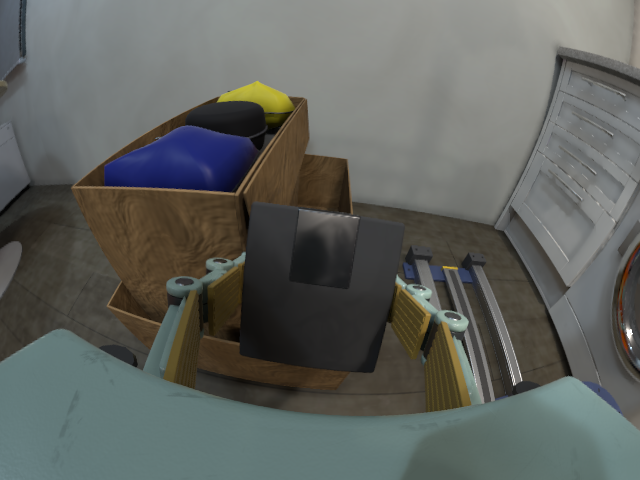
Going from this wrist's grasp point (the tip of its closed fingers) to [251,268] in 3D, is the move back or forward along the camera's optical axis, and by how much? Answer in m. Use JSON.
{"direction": "back", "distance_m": 0.026}

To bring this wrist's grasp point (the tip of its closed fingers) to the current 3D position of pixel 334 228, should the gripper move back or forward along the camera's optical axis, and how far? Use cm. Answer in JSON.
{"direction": "back", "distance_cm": 2.9}

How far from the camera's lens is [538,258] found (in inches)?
28.14

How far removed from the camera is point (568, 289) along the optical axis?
51.3 cm

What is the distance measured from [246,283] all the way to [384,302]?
0.338 ft

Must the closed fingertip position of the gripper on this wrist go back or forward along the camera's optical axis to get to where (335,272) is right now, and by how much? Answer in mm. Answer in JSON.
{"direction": "back", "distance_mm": 27}

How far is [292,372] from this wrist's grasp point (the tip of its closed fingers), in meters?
0.247

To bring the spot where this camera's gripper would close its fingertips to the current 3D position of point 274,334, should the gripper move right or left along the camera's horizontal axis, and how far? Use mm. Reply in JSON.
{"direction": "left", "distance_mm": 33}

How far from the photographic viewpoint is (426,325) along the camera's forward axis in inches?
4.91

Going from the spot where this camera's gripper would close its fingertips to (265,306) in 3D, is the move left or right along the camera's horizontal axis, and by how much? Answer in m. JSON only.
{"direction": "left", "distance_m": 0.039}

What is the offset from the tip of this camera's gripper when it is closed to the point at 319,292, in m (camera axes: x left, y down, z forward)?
(-0.001, -0.001, -0.025)

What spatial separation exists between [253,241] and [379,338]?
0.395ft

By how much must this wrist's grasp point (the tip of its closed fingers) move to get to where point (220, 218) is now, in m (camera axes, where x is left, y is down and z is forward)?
(0.094, -0.059, 0.021)

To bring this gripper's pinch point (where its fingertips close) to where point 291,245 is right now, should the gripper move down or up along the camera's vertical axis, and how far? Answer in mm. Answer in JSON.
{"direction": "up", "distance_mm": 35}

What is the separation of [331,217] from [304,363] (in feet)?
0.380

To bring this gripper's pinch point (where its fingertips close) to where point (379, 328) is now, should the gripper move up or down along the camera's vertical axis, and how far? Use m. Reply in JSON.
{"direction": "down", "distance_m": 0.029}

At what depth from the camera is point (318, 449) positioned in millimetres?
21

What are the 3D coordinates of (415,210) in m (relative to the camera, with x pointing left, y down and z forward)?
(-0.405, -0.125, 0.969)

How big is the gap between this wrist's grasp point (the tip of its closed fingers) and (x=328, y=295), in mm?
26

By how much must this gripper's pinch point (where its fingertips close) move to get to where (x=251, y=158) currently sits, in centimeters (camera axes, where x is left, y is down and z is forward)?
(9.5, -15.3, 12.2)
